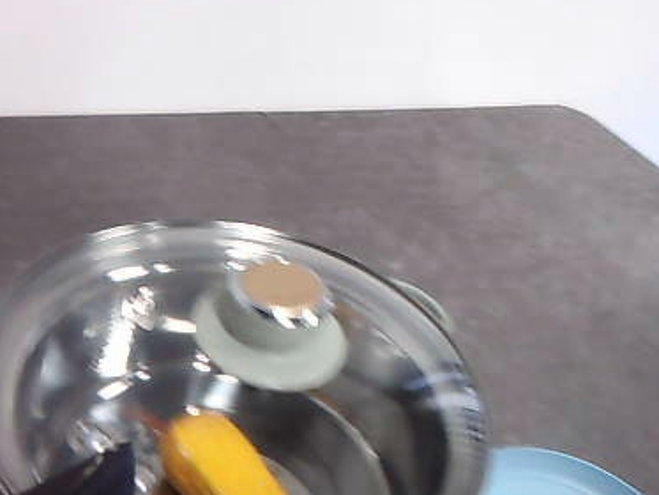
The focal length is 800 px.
Would you need to slide right to line up with the knob at 272,324? -> Nope.
What is the depth value of the knob at 272,324, in cm? Roughly is fine. Answer in a sentence. -> The knob at 272,324 sits about 34cm away.
